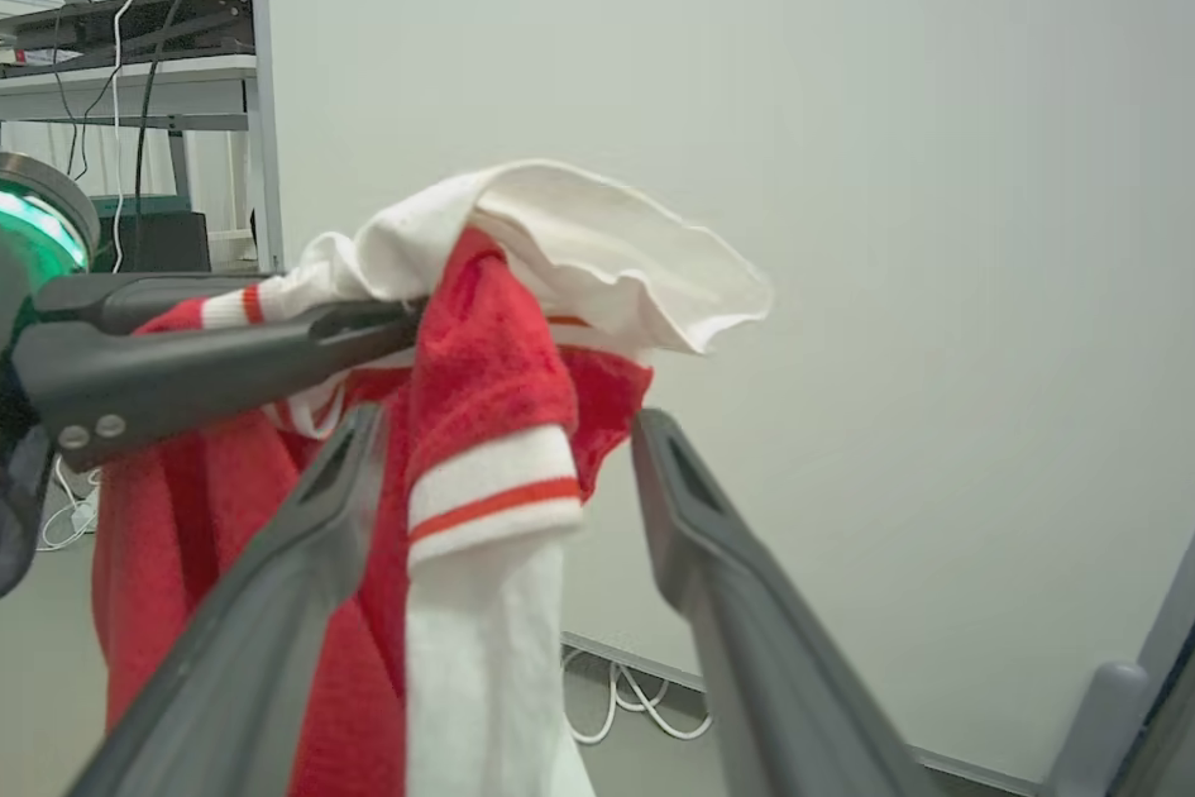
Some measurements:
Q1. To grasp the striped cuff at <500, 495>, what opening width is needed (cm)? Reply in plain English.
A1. Best guess: 1.4 centimeters.

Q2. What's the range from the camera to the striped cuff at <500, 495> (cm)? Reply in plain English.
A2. Roughly 8.8 centimeters from the viewpoint.

